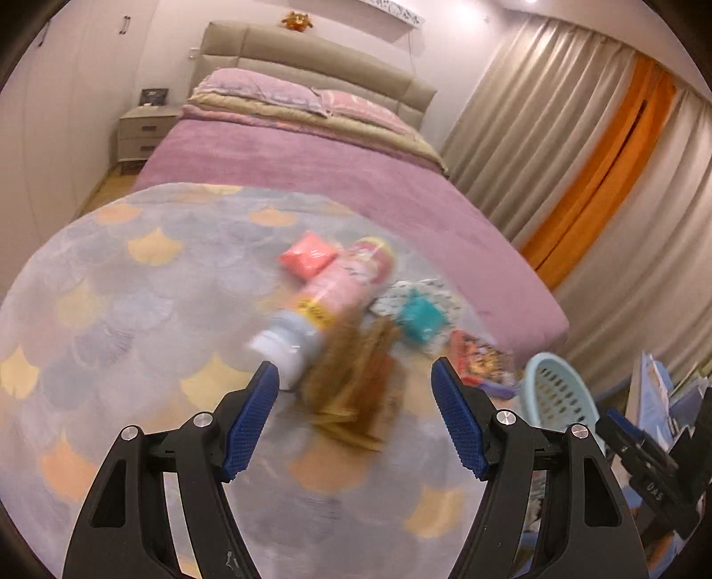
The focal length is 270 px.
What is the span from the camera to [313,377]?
0.551 feet

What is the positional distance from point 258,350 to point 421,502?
0.166 m

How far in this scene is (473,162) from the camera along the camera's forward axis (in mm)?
2099

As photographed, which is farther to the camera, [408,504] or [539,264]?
[539,264]

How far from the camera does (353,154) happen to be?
1281 mm

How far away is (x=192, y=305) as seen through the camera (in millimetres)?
193

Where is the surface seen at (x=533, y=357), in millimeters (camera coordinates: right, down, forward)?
(288, 101, 371)

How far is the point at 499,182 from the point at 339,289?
226.1cm

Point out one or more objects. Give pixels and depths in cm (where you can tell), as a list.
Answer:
- colourful carton [481, 361]: 26.1 cm
- scale-patterned cloth [133, 311]: 16.2 cm
- light blue basket [556, 396]: 42.2 cm
- red packet [307, 258]: 25.6 cm
- gold-brown box [351, 387]
- pink bottle [337, 290]: 20.6 cm

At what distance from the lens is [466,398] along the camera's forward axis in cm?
8.6

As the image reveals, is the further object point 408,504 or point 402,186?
point 402,186

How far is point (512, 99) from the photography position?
63.23 inches

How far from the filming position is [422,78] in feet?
6.031

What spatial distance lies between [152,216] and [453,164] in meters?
2.674

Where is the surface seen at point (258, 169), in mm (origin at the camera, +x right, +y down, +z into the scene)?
(-325, -416, 797)

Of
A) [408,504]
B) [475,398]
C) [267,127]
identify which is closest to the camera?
[475,398]

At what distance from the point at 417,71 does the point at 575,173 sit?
156.4 centimetres

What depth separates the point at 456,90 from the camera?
1.982m
